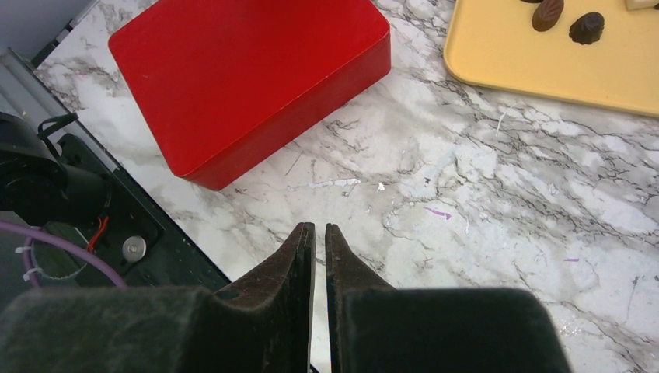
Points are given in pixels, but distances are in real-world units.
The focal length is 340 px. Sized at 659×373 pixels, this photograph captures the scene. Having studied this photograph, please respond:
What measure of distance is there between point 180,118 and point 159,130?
0.024m

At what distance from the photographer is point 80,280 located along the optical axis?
1.256 feet

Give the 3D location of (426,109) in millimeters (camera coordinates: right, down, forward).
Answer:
(99, -82, 353)

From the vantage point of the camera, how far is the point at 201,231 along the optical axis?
1.217 ft

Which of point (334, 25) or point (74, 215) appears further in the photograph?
point (74, 215)

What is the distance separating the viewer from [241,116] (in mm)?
315

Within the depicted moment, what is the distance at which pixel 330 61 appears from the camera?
1.018 feet

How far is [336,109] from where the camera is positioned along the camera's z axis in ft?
1.219

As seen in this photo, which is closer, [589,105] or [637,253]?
[637,253]

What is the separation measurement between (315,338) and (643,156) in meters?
0.349

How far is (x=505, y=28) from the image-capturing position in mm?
354

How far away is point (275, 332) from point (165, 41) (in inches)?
14.94

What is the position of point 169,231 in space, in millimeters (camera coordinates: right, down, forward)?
(-184, 49, 379)

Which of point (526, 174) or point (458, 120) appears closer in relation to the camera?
point (526, 174)

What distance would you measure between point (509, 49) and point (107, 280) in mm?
504

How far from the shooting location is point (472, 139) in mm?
338

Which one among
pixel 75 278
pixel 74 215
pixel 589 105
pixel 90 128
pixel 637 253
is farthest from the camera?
pixel 90 128

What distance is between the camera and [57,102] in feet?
1.483

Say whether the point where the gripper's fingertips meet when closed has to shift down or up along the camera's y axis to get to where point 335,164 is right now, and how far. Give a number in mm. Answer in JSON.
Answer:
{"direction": "up", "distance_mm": 44}

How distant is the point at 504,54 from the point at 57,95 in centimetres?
56.3

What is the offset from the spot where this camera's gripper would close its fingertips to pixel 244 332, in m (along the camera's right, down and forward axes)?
(-0.007, 0.001, -0.103)

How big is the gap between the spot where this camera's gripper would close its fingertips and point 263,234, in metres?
0.220

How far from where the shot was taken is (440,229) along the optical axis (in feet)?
1.067

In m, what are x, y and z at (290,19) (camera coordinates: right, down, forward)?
(-0.040, -0.165, 0.329)

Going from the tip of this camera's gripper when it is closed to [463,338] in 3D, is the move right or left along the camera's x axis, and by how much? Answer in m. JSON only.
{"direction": "right", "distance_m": 0.017}

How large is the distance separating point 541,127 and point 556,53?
3.18 inches

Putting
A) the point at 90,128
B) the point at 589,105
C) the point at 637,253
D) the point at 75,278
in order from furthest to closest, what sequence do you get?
the point at 90,128 > the point at 75,278 > the point at 589,105 > the point at 637,253
